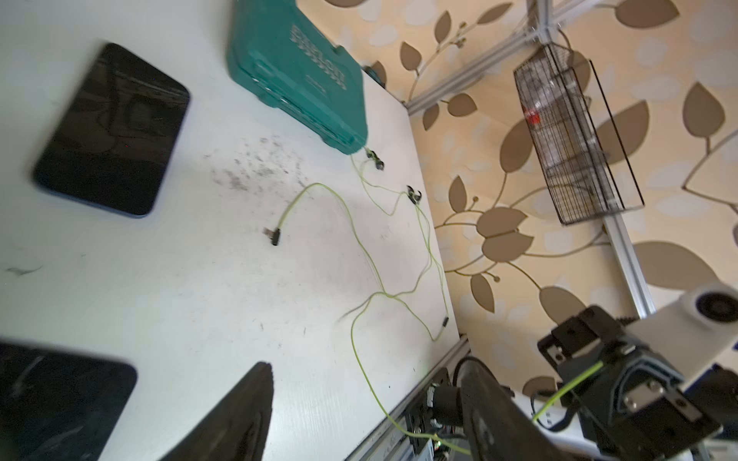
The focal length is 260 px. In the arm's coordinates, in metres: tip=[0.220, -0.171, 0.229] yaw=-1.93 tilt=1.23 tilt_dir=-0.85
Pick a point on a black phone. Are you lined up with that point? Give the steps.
Black phone: pixel (103, 160)
Going straight down, the gripper lands at: (155, 380)
Gap right in the picture ~ -0.090 m
Gap up in the picture ~ 0.149 m
Picture right, in the arm's axes = (cos(yaw), sin(yaw)) = (cos(-1.93), sin(-1.93)) = (-0.352, -0.936)
Picture up, in the arm's axes = (-sin(yaw), cos(yaw)) = (0.936, -0.352)
Move = gap right * picture right + gap up * picture up = -0.090 * (-0.352, -0.936) + 0.149 * (0.936, -0.352) = (0.171, 0.032) m
New position = tip + move = (0.220, -0.171) + (0.171, 0.032) = (0.391, -0.139) m
Distance to move = sqrt(0.171**2 + 0.032**2) = 0.174 m
Lined up (within 0.02 m)? 0.174 >= 0.02, so no
